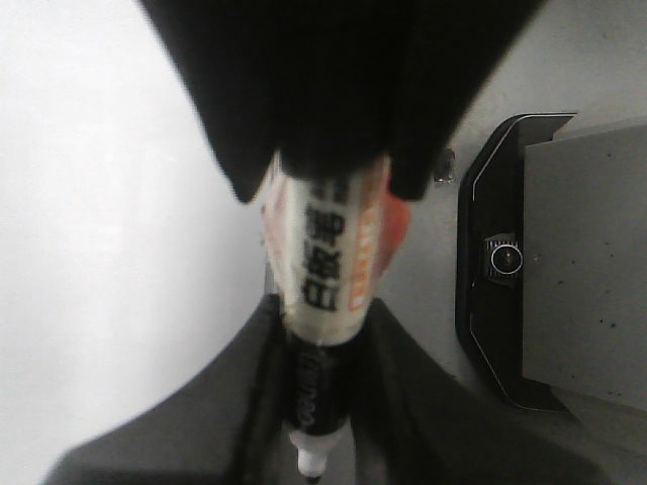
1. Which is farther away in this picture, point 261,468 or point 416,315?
point 416,315
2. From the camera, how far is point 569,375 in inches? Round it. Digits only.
26
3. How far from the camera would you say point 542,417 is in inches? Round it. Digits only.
37
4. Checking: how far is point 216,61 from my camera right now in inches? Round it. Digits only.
2
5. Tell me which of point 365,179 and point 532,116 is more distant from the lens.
point 532,116
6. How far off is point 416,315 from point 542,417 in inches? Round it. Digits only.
12
